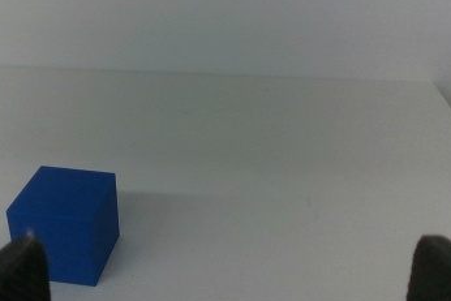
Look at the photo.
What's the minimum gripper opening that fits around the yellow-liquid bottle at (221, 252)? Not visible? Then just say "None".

None

